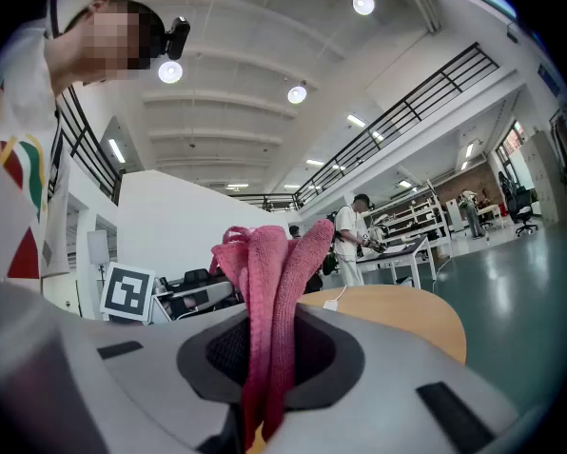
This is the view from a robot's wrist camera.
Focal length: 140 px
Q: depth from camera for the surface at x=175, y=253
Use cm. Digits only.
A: 192.8
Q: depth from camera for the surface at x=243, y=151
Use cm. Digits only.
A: 558.2
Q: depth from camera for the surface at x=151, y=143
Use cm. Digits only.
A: 353.5
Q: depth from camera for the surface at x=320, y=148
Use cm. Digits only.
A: 511.9
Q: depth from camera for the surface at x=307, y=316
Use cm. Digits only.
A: 8.1
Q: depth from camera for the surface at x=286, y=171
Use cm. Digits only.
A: 618.3
